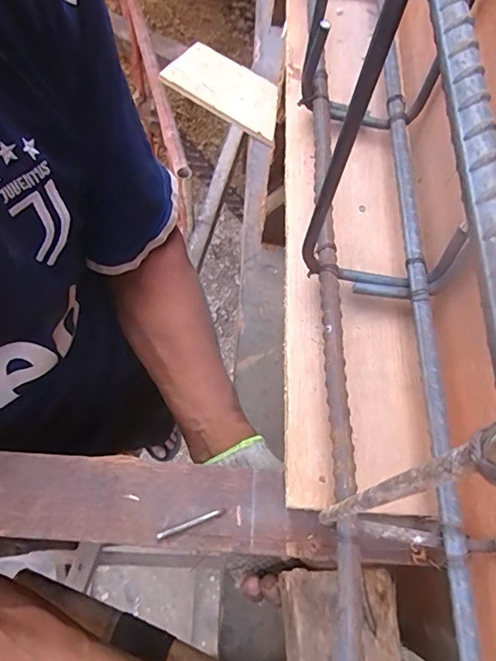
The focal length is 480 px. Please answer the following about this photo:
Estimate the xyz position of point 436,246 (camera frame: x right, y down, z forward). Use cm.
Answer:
(13.0, -5.8, 33.1)

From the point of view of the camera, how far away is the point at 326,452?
29.0cm

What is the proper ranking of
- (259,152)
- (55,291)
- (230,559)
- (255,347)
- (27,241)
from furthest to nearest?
1. (259,152)
2. (255,347)
3. (230,559)
4. (55,291)
5. (27,241)

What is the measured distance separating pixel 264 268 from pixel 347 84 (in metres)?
0.257

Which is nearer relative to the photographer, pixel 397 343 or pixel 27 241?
pixel 27 241

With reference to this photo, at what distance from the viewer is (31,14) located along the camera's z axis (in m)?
0.226

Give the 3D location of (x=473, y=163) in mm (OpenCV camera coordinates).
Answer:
(56, -41, 119)

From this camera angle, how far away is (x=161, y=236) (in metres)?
0.423

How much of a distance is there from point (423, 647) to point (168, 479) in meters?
0.262

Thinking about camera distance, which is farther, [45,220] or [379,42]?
[45,220]

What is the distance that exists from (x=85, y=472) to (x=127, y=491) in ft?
0.094

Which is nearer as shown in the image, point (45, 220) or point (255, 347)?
point (45, 220)

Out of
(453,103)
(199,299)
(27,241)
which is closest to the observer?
(453,103)

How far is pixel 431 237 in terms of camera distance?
336 millimetres

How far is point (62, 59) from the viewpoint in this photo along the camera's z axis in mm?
249

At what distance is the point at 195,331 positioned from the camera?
433mm

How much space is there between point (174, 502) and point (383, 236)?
0.774 feet

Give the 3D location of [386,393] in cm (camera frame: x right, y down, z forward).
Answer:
(8.9, 4.1, 31.0)

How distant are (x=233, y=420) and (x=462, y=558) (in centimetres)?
21.8

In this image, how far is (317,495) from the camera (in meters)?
0.281

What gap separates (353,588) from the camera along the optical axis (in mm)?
229

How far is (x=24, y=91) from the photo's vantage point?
0.234 m

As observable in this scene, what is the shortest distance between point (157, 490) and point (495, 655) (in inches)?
7.71
